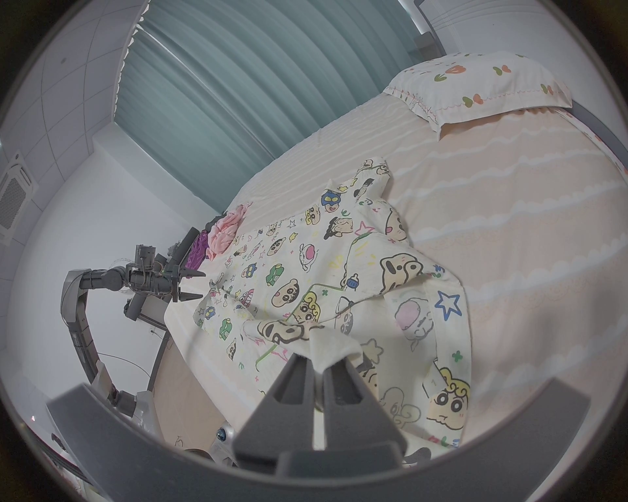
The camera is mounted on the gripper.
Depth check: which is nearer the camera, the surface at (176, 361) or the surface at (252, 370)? The surface at (252, 370).
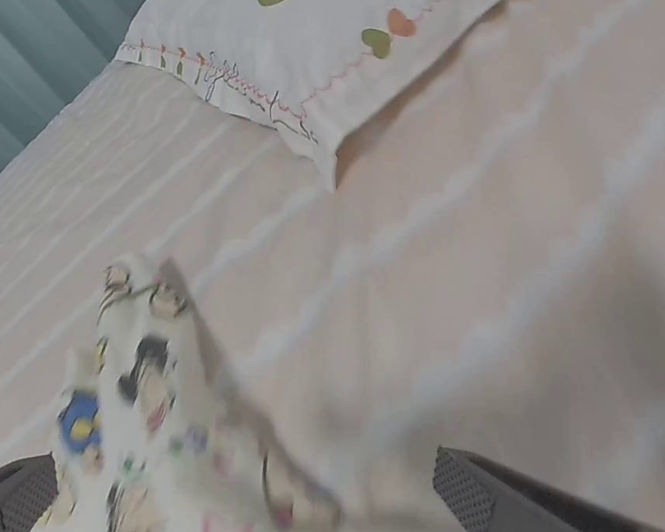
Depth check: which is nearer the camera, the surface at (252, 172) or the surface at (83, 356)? The surface at (83, 356).
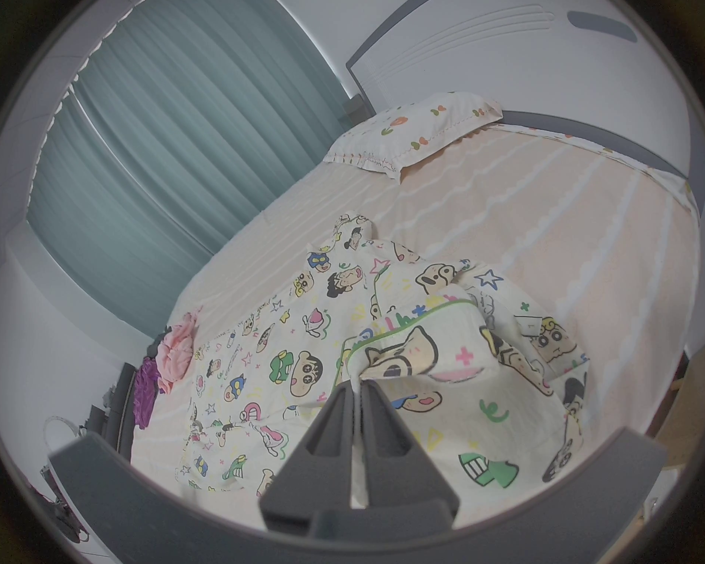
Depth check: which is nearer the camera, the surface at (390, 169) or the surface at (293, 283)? The surface at (293, 283).
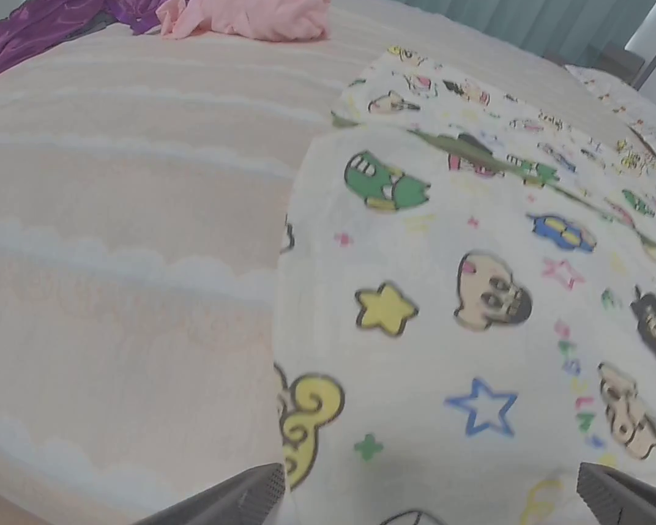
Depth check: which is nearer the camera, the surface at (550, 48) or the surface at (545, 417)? The surface at (545, 417).
